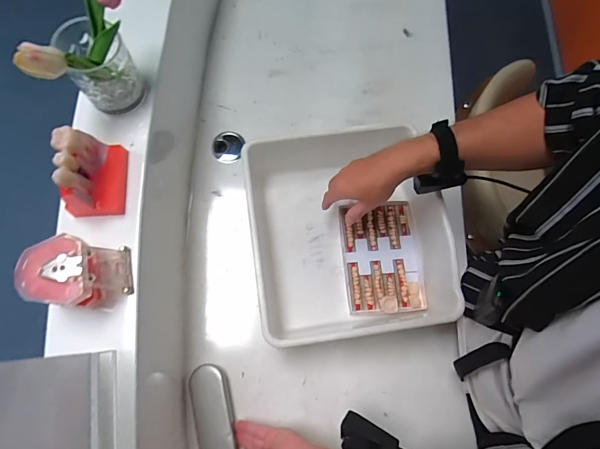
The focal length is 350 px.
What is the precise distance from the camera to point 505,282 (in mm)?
377

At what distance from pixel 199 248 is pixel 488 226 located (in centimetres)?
55.8

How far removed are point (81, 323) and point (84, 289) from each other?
0.066 metres

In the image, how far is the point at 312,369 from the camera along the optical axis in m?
0.594

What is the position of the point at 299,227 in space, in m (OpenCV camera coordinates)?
(-0.001, 0.005, 0.655)

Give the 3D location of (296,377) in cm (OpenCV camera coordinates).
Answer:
(-0.6, 25.6, 58.7)

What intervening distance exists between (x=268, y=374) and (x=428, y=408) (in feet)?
0.880

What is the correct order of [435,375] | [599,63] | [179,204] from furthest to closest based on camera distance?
1. [179,204]
2. [435,375]
3. [599,63]

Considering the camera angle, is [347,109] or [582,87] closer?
[582,87]

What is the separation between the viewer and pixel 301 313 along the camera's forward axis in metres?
0.605

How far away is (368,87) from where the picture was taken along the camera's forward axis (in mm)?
753

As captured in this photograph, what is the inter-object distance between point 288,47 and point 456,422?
779 millimetres

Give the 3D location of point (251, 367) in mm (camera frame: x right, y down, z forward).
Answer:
(-80, 239, 585)

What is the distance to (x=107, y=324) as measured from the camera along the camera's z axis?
1.369ft

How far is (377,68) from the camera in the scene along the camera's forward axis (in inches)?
30.22

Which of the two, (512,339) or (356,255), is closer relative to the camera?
(512,339)

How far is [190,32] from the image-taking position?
0.823m

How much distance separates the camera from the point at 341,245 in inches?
25.38

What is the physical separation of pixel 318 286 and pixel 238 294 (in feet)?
0.465

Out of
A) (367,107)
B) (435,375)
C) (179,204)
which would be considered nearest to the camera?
(435,375)

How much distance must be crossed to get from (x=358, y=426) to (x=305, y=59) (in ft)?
2.257

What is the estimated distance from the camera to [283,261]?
2.083 feet

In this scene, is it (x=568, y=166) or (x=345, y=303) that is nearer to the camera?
(x=568, y=166)
